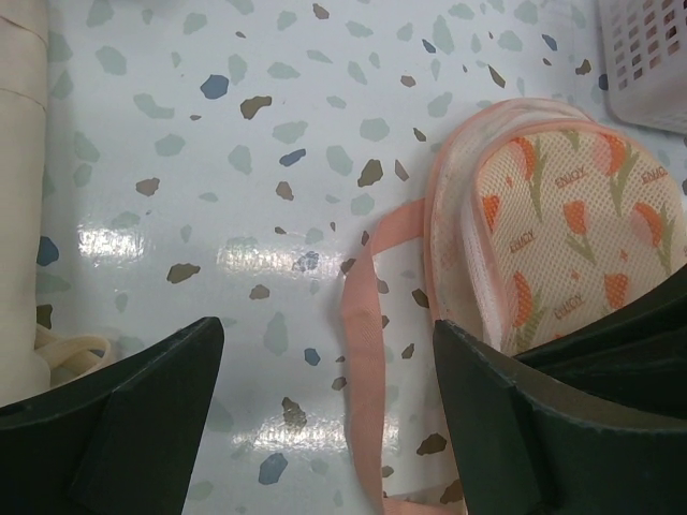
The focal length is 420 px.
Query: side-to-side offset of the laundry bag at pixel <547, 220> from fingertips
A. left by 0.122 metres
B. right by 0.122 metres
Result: B
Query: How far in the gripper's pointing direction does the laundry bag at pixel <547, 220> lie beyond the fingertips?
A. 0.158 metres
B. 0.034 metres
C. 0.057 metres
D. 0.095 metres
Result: D
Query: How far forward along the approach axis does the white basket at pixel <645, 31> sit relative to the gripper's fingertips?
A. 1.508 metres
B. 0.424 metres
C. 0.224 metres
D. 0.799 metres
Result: C
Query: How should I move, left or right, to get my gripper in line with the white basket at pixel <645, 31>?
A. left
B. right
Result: B
